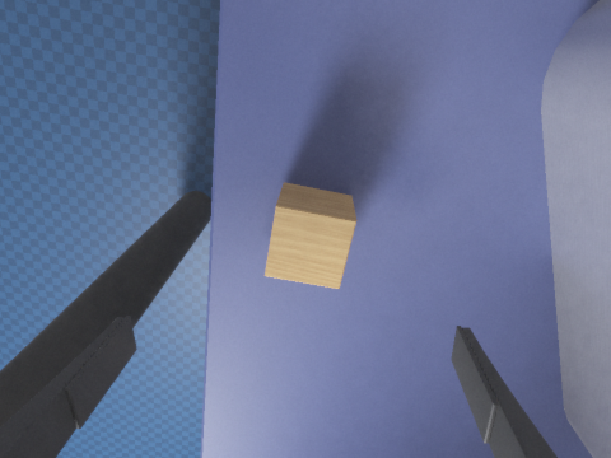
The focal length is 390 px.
Which has more distance from the camera: the surface at x=171, y=435 or the block at x=311, y=235?
the surface at x=171, y=435
What is the distance between the camera and the surface at x=494, y=13?
17.9 cm
In this picture, how far from the camera is the surface at x=38, y=108?
94.6 cm
Which is nearer to us in this shot, the surface at x=605, y=57 or the surface at x=448, y=187?
the surface at x=605, y=57
How far does the surface at x=563, y=168 lie from the point of view of this shot?
18.8 cm
If I drew a straight line from the block at x=311, y=235 to the surface at x=494, y=13, how long would it be?
13.4 cm
Find the depth of the surface at x=579, y=263.
19.6 cm
